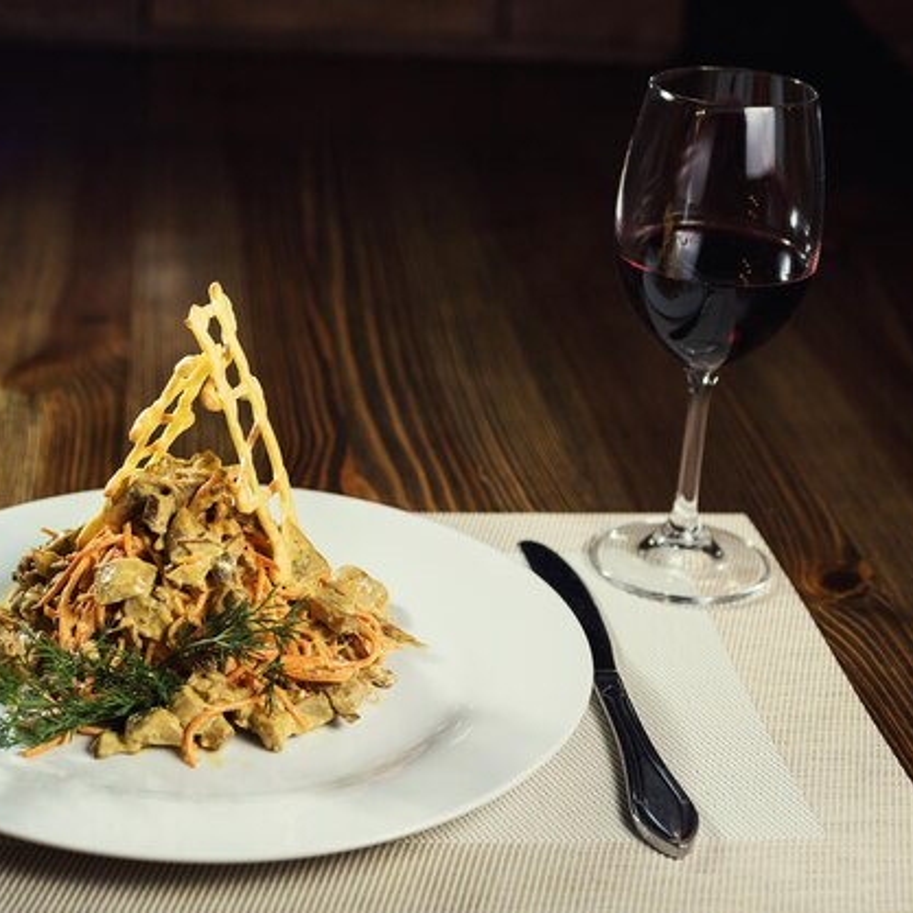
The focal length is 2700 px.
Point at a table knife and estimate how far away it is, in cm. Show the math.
Pixel: (629, 734)
Endpoints: (541, 544), (682, 854)
Size in pixels = √((682 - 541)² + (854 - 544)²) = 341 px
Actual size ≈ 12.2 cm
Distance from the camera = focal length · actual size / size in pixels = 2700 · 12.2 / 341 = 96.6 cm
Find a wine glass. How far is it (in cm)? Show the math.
Pixel: (712, 285)
Endpoints: (677, 601), (734, 71)
Size in pixels = √((734 - 677)² + (601 - 71)²) = 533 px
Actual size ≈ 21.7 cm
Distance from the camera = focal length · actual size / size in pixels = 2700 · 21.7 / 533 = 109.9 cm
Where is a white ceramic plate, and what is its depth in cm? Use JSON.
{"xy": [246, 787], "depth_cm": 92.0}
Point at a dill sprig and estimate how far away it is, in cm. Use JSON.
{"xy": [93, 677], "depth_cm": 94.9}
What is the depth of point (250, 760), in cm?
93.7
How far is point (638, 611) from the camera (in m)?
1.104
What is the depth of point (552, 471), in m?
1.328
